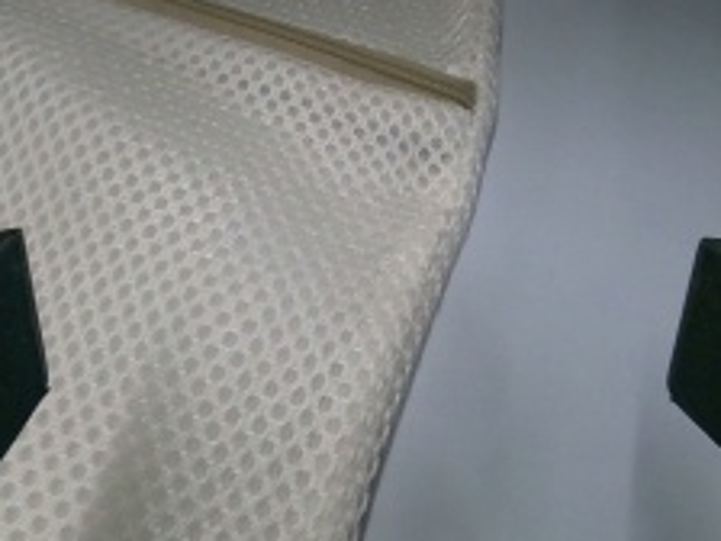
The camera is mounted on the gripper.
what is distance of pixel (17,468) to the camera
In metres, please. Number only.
0.114

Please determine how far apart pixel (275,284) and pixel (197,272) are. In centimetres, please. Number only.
1.5

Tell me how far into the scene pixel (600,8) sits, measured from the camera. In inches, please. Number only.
7.8

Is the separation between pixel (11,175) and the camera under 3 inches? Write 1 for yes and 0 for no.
0

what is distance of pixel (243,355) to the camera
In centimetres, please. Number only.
12.9

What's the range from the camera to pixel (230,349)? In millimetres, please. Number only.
129

